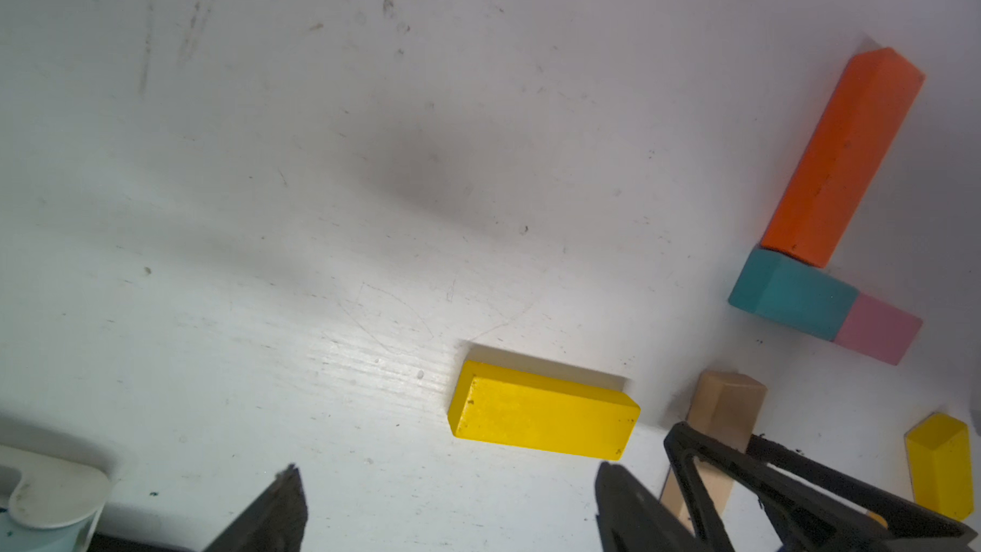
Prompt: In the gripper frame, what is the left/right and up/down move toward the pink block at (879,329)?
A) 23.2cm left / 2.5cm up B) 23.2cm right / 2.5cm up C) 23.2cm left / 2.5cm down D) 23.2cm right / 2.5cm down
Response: D

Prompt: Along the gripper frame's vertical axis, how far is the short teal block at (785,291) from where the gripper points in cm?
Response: 0.3cm up.

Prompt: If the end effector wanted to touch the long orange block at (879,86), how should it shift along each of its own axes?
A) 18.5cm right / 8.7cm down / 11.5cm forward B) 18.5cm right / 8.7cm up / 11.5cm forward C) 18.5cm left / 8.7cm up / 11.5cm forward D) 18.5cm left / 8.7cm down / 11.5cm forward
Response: B

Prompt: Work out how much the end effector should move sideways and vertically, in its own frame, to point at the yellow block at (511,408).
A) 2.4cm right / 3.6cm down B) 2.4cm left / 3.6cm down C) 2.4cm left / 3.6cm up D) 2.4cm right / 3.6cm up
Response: A

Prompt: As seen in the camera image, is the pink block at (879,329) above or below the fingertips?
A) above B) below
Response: A

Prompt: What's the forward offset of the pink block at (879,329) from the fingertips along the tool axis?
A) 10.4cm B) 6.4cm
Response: A

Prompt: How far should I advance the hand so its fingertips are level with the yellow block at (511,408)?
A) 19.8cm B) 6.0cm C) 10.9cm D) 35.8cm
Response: B

